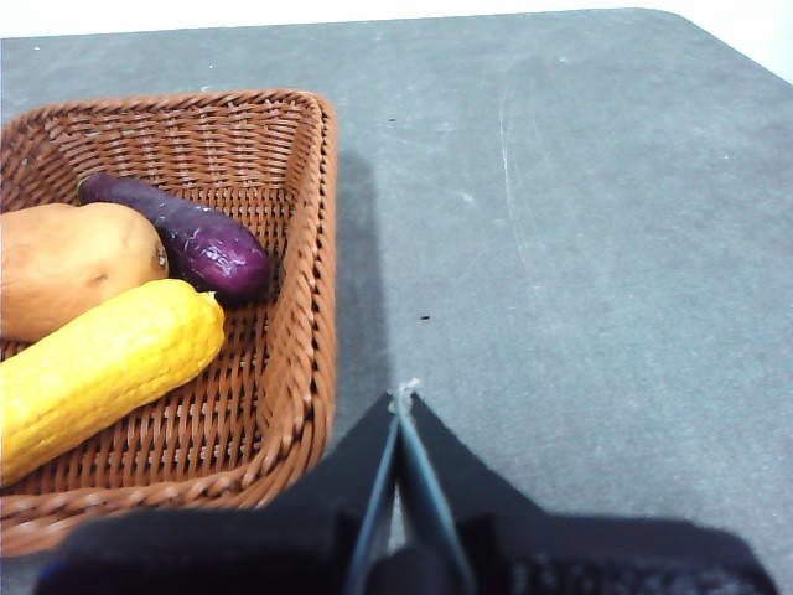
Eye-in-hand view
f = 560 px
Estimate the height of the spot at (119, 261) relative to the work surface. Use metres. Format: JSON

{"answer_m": 0.063}

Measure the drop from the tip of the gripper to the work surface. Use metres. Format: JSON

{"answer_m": 0.099}

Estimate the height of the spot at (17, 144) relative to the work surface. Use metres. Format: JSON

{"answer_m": 0.060}

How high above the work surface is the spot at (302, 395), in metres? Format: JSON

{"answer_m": 0.067}

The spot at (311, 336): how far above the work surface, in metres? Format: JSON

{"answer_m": 0.066}

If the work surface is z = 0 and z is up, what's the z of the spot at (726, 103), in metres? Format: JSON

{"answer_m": 0.000}

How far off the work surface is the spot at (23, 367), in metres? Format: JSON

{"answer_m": 0.057}

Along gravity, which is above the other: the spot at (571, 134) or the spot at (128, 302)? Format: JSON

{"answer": "spot at (128, 302)"}

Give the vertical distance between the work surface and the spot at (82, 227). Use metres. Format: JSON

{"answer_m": 0.073}

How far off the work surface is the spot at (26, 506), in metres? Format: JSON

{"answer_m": 0.066}

